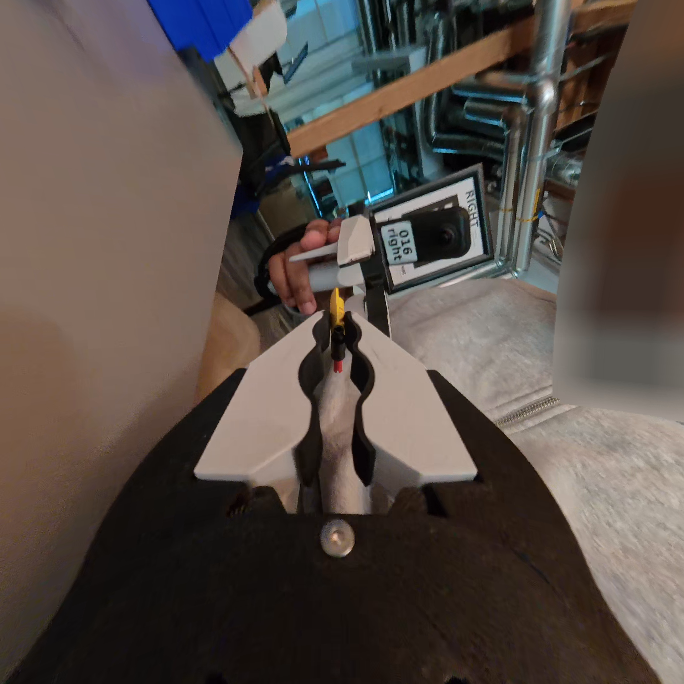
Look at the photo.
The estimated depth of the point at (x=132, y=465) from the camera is 9 centimetres.
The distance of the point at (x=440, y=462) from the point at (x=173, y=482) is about 6 centimetres.
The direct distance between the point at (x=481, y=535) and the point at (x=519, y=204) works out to 318 centimetres.
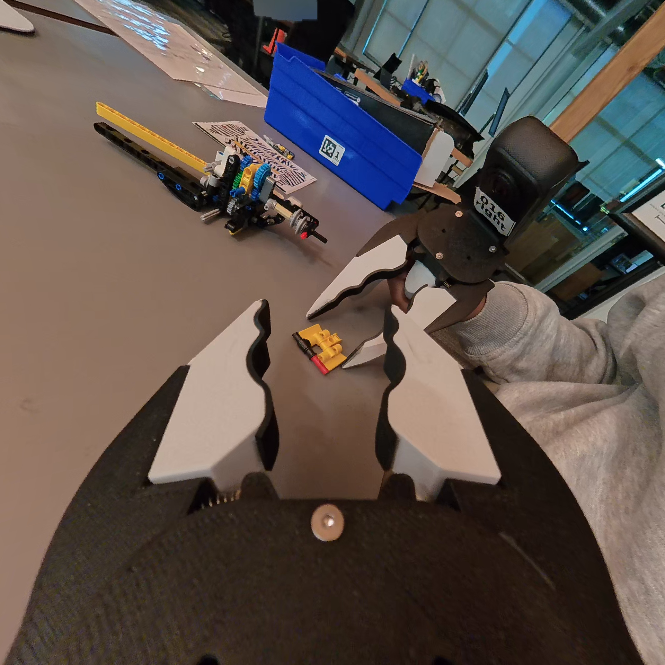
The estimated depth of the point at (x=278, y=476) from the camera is 15 centimetres.
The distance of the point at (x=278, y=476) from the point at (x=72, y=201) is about 23 centimetres.
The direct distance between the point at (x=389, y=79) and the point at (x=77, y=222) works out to 221 centimetres.
